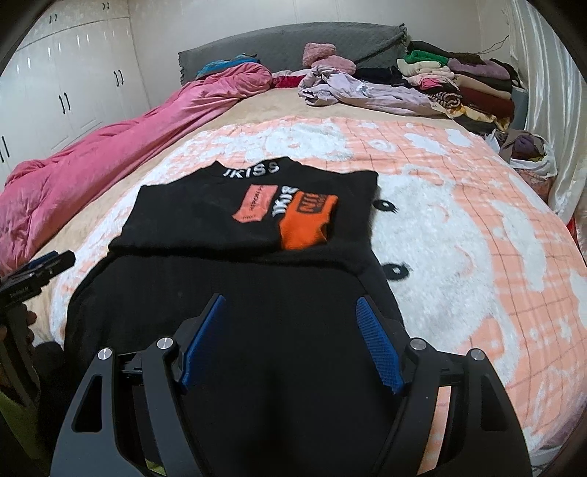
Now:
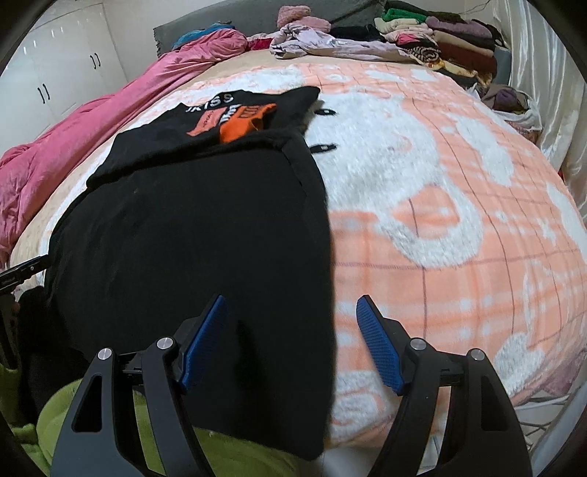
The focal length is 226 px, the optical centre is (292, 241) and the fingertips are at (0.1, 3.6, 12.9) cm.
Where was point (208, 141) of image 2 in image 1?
[268, 246]
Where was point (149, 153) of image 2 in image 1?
[190, 242]
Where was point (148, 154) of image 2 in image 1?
[190, 242]
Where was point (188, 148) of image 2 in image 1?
[243, 249]
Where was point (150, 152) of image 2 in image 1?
[191, 239]
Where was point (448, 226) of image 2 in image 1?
[495, 359]
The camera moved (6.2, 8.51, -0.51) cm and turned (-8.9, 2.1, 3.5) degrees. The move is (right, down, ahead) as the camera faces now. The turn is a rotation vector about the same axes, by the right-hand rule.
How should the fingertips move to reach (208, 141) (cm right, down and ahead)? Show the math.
Same point in image 1: (268, 246)
Lens distortion: too large to triangulate
Depth ≈ 22.4 cm
Right of the camera ≈ -9.4 cm
Down from the camera ≈ -11.2 cm
Offset = (right, down, depth) - fingertips = (-9.4, -11.2, 22.4) - (0.1, 3.6, 12.9) = (-9.5, -14.8, 9.5) cm
Between the fingers? no
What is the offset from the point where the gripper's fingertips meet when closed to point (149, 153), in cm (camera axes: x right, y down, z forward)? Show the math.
Same point in image 1: (190, 242)
Lens distortion: too large to triangulate
Depth ≈ 23.3 cm
Right of the camera ≈ -18.5 cm
Down from the camera ≈ -11.3 cm
Offset = (right, down, depth) - fingertips = (-18.5, -11.3, 23.3) - (0.1, 3.6, 12.9) = (-18.6, -14.9, 10.4) cm
Between the fingers? no
